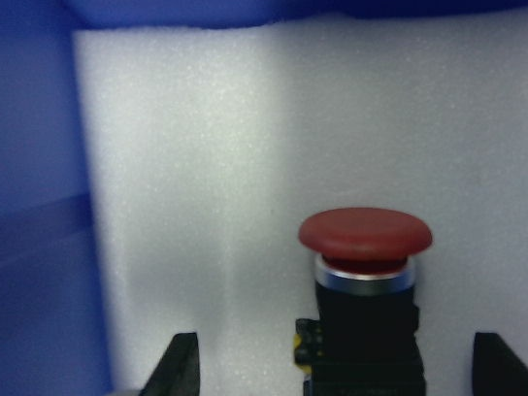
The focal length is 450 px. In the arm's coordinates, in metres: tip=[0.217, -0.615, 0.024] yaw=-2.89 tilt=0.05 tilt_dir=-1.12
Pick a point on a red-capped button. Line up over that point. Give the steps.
Red-capped button: pixel (346, 234)
Spot straight below the gripper: (340, 341)
Error right in the image ≈ 0.000 m
Error up in the image ≈ 0.045 m
Image right, in the arm's axes = (cos(yaw), sin(yaw)) = (cos(-2.89), sin(-2.89)) = (-0.969, -0.249)
Image up, in the arm's axes = (-sin(yaw), cos(yaw)) = (0.249, -0.969)
Move = error right * image right + error up * image up = 0.000 * (-0.969, -0.249) + 0.045 * (0.249, -0.969) = (0.011, -0.044) m
Goal = tip + move = (0.217, -0.615) + (0.011, -0.044) = (0.228, -0.659) m
Length of the move = sqrt(0.011^2 + (-0.044)^2) = 0.045 m
Already lined up (within 0.02 m)? 0.045 >= 0.02, so no
